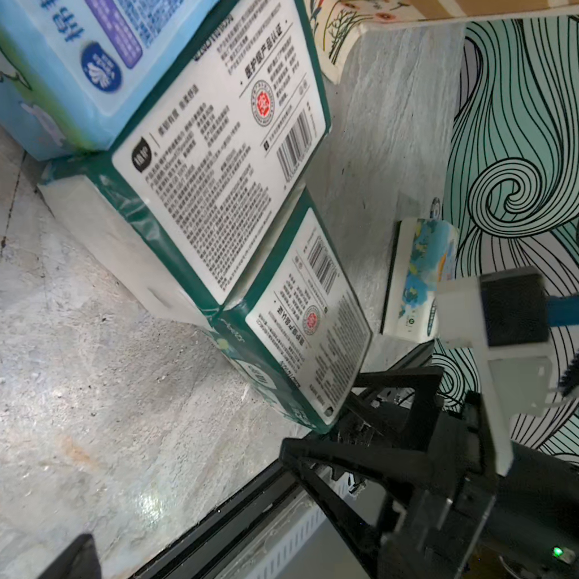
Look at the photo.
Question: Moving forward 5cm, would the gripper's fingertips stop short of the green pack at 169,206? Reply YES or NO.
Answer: YES

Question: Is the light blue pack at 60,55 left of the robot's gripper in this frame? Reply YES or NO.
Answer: YES

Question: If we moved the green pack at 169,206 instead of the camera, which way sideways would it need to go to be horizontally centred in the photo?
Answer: right

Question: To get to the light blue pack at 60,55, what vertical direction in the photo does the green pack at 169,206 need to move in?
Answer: up

